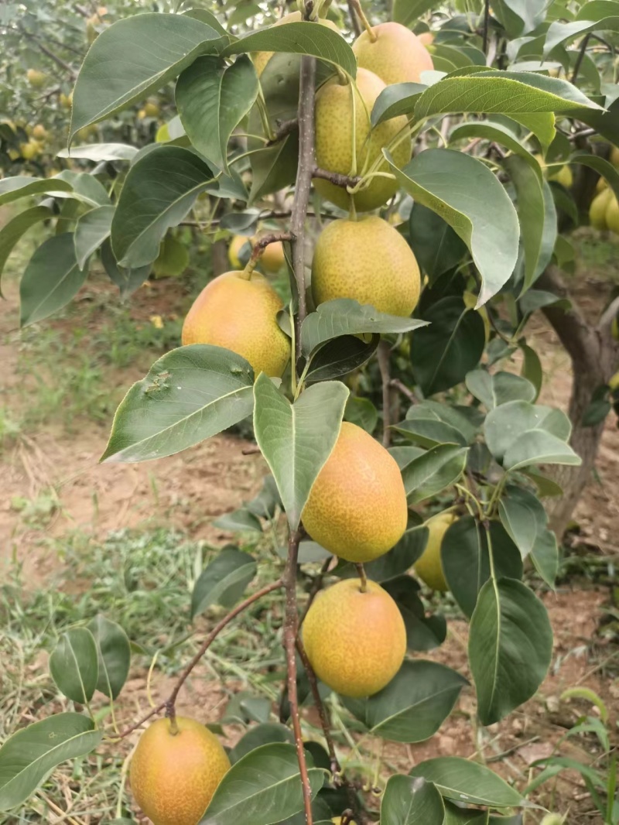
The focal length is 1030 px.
What distance separates the green leaf seen at column 500, row 95 from the camera in cm? Round it. Answer: Around 60 centimeters.
Does the spot at column 104, row 104 lie beyond 150 centimeters of the camera? True or false? Answer: False.
what is distance of the thin twig seen at column 200, row 654 to the camera
Report lengths in cm. Round it. Answer: Around 71 centimeters.
Kindly provide the distance between the red-blushed pear seen at column 364, row 145 and the thin twig seen at column 200, row 654. Report lengths in cm. Round it. Answer: Around 37 centimeters.
Looking at this photo, what's the depth of the red-blushed pear seen at column 364, row 145 in cm? Round it. Answer: Around 70 centimeters.
